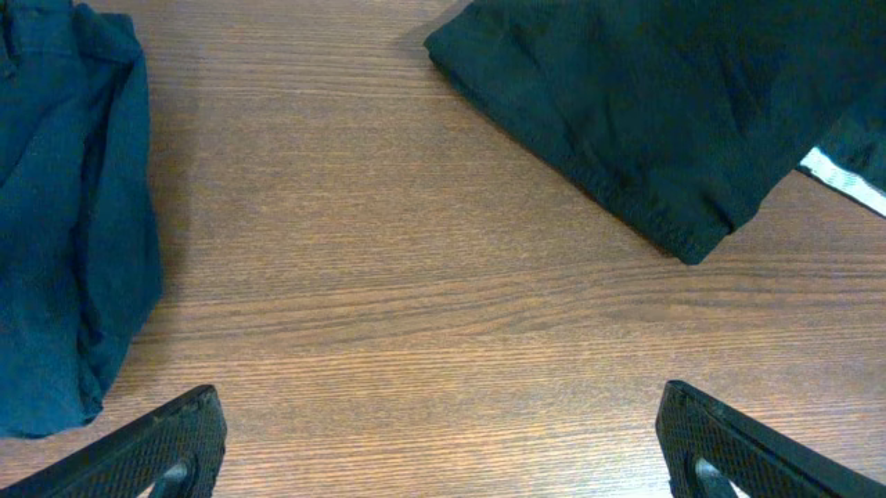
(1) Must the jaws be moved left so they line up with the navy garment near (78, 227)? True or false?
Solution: True
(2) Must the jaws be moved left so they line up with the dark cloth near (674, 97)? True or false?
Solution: False
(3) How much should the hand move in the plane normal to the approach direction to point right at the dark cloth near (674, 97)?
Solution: Right by 168 millimetres and up by 29 millimetres
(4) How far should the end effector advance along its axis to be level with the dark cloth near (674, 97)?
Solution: 271 millimetres
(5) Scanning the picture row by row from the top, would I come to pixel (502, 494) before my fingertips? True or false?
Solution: False
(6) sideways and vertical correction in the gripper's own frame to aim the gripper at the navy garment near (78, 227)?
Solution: Left by 192 millimetres and down by 20 millimetres
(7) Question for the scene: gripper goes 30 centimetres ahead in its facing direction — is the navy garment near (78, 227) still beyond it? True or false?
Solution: False
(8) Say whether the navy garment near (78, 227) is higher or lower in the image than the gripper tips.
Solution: Higher
